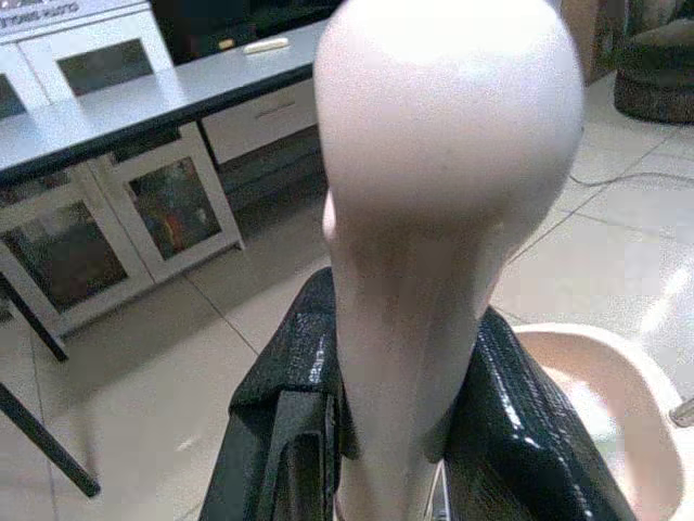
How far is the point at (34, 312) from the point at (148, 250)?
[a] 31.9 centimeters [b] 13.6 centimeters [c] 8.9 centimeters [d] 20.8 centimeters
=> a
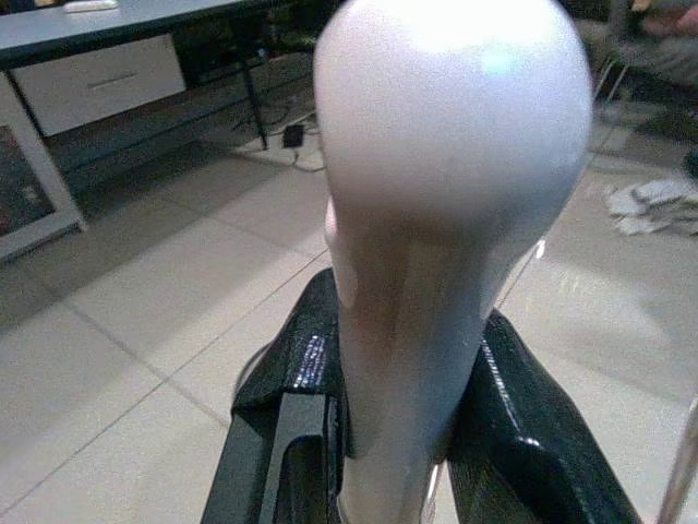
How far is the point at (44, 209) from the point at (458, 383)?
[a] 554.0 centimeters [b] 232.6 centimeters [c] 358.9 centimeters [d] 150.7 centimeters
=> d
